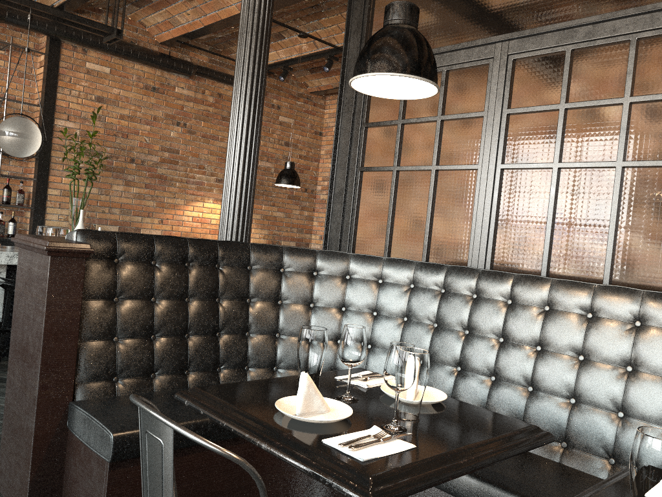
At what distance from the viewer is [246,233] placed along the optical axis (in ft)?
11.7

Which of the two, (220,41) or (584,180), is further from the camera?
(220,41)

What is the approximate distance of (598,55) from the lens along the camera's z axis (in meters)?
2.81

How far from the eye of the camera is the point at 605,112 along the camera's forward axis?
109 inches

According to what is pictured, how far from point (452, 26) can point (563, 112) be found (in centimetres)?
96

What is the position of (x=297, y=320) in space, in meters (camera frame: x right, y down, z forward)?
(-0.18, 0.38, 3.06)

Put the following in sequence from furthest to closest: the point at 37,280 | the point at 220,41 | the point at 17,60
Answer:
1. the point at 220,41
2. the point at 17,60
3. the point at 37,280

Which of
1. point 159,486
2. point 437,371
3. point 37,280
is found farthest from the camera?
point 437,371

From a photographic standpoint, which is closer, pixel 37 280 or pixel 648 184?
pixel 37 280

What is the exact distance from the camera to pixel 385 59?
5.62ft

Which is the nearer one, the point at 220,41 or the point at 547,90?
the point at 547,90

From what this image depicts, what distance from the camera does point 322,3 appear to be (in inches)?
236

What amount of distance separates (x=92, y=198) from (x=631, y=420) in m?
6.30

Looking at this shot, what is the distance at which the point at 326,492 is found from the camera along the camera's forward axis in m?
2.55

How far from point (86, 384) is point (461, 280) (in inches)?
68.8

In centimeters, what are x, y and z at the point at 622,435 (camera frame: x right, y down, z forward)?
(108, 69, 211)

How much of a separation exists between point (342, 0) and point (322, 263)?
378 centimetres

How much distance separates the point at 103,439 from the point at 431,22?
2.96m

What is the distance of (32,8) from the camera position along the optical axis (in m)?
4.75

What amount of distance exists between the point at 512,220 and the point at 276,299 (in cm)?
134

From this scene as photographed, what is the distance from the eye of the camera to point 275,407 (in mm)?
1729

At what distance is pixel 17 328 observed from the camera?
2517 millimetres

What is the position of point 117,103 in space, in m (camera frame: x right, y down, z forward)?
(-2.59, -1.76, 6.97)
